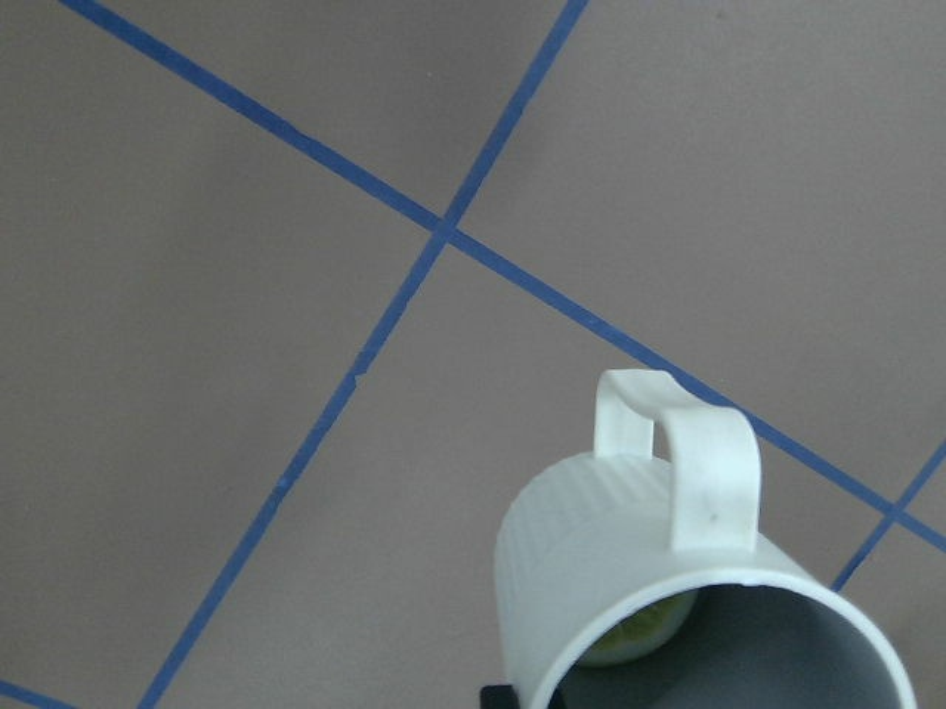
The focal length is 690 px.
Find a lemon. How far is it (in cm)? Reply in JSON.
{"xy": [655, 624], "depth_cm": 22.4}
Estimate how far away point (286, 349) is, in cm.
40.5
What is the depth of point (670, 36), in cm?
39.1
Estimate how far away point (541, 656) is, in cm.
14.6
